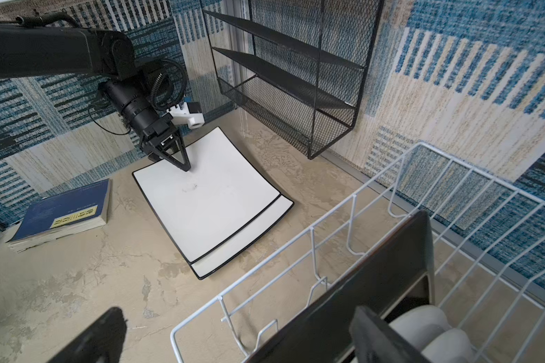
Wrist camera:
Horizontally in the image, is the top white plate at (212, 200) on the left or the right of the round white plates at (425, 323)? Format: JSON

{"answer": "left"}

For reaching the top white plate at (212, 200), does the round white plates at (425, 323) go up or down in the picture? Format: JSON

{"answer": "up"}

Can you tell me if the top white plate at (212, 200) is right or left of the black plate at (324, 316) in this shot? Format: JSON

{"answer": "left"}

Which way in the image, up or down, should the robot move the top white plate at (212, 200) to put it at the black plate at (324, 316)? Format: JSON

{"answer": "down"}

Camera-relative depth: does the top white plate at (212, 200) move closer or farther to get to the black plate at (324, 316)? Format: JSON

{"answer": "closer"}

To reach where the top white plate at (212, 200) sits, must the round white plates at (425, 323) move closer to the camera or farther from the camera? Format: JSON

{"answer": "farther"}

